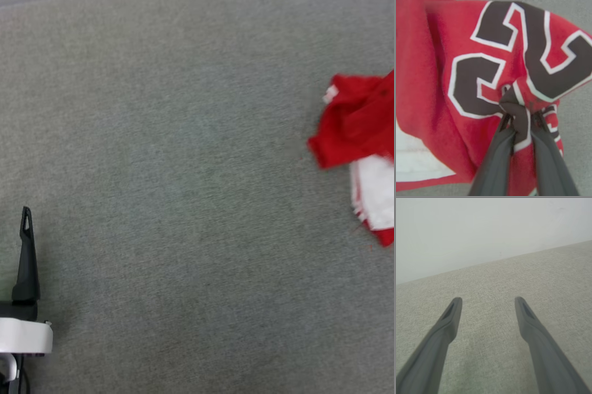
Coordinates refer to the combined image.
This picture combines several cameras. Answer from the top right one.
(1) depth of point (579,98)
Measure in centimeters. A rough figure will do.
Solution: approx. 18 centimeters
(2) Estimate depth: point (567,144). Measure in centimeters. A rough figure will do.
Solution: approx. 17 centimeters
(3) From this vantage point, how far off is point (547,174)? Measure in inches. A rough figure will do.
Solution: approx. 2 inches
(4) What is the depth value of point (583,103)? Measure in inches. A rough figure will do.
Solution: approx. 7 inches
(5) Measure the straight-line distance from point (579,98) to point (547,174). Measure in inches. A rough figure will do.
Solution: approx. 6 inches
